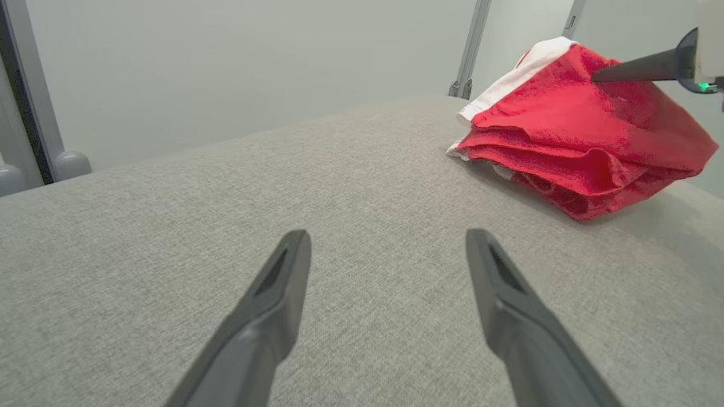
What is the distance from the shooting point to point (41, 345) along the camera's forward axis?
15.6cm

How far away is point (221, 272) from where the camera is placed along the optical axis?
0.651 ft

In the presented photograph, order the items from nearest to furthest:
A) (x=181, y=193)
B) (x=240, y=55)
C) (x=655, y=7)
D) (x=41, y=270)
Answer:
1. (x=41, y=270)
2. (x=181, y=193)
3. (x=240, y=55)
4. (x=655, y=7)

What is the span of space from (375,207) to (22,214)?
204 millimetres

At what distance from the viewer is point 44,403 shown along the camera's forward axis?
13.6 cm

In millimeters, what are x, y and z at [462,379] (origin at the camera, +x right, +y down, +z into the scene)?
(42, 74, 160)

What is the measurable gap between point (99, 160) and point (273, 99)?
0.288 metres

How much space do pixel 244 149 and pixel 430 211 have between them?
170 millimetres

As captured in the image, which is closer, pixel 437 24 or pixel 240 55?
pixel 240 55

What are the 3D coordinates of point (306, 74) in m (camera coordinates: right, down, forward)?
(-0.103, -0.241, 0.753)

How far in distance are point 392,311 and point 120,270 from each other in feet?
0.430

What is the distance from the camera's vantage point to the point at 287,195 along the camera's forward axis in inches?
10.56

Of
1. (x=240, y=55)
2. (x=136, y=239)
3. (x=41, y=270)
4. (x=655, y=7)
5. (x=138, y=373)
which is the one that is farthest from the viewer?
(x=655, y=7)

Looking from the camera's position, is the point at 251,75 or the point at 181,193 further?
the point at 251,75

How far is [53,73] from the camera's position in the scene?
1.604ft

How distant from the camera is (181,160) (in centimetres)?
31.3

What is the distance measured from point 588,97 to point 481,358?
0.847 feet

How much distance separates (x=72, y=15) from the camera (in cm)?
47.5

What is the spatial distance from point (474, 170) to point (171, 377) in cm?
27.1

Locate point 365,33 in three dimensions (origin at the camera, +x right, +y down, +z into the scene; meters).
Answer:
(0.008, -0.345, 0.803)

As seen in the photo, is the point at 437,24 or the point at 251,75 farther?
the point at 437,24

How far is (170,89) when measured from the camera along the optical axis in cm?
59.4

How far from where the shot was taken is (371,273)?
208 mm
